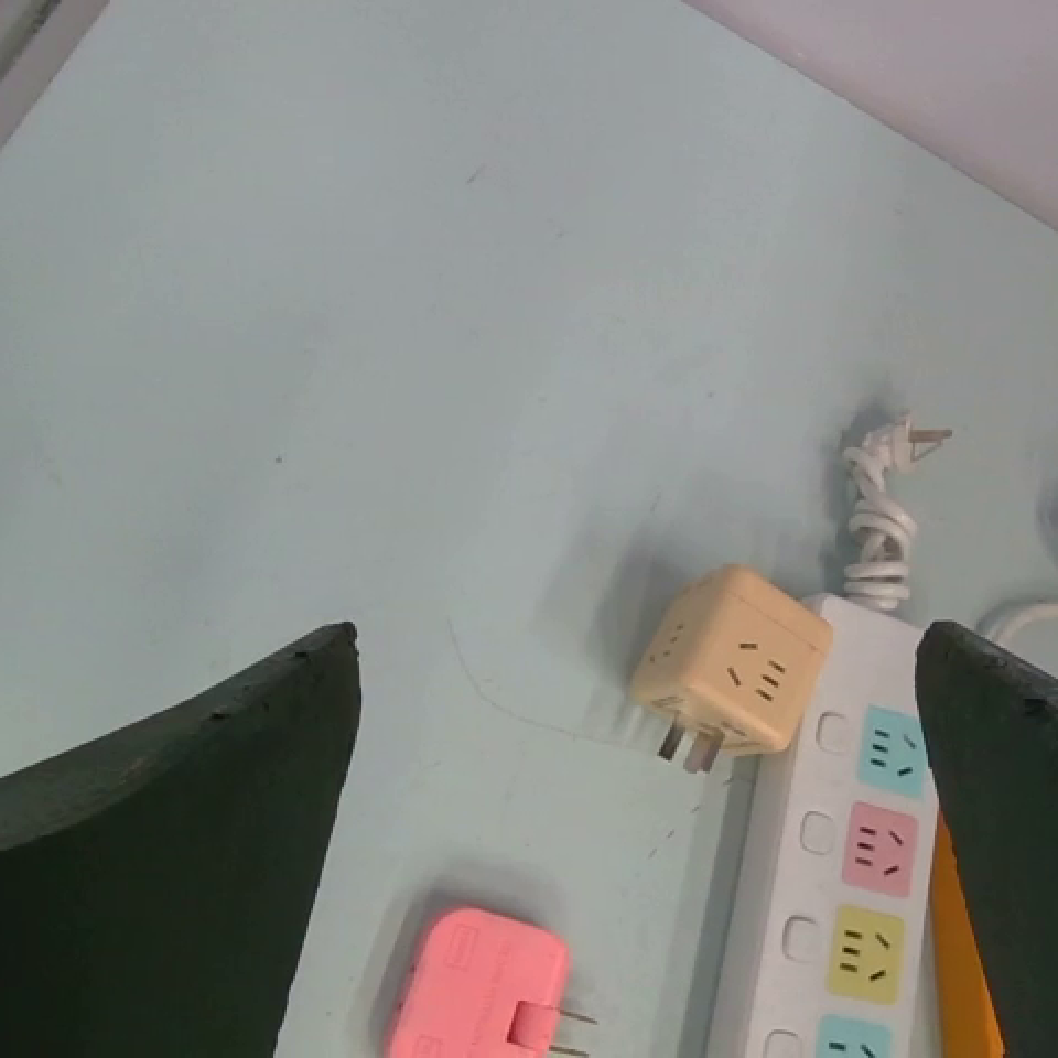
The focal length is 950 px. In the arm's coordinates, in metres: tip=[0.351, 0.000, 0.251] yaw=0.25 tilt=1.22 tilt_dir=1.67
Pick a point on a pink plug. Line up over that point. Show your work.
Pink plug: at (479, 1008)
Going straight down, the gripper lands at: (406, 766)
Gap right in the picture ≈ 0.030 m
Gap up in the picture ≈ -0.085 m
Picture right, in the arm's axes = (cos(yaw), sin(yaw)) = (cos(0.25), sin(0.25)) = (0.969, 0.247)
Picture up, in the arm's axes = (-sin(yaw), cos(yaw)) = (-0.247, 0.969)
Move = gap right × picture right + gap up × picture up = 0.030 × (0.969, 0.247) + (-0.085) × (-0.247, 0.969) = (0.050, -0.075) m
New position = tip + move = (0.351, 0.000) + (0.050, -0.075) = (0.401, -0.075) m
Length of the move = √(0.050² + (-0.075)²) = 0.090 m
Lined up before moving (within 0.02 m)? 0.090 ≥ 0.02, so no
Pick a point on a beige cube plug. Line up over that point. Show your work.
Beige cube plug: at (726, 673)
Going straight down, the gripper lands at: (406, 766)
Gap right in the picture ≈ 0.109 m
Gap up in the picture ≈ 0.034 m
Picture right, in the arm's axes = (cos(yaw), sin(yaw)) = (cos(0.25), sin(0.25)) = (0.969, 0.247)
Picture up, in the arm's axes = (-sin(yaw), cos(yaw)) = (-0.247, 0.969)
Move = gap right × picture right + gap up × picture up = 0.109 × (0.969, 0.247) + 0.034 × (-0.247, 0.969) = (0.097, 0.060) m
New position = tip + move = (0.351, 0.000) + (0.097, 0.060) = (0.448, 0.060) m
Length of the move = √(0.097² + 0.060²) = 0.114 m
Lined up before moving (within 0.02 m)? 0.114 ≥ 0.02, so no
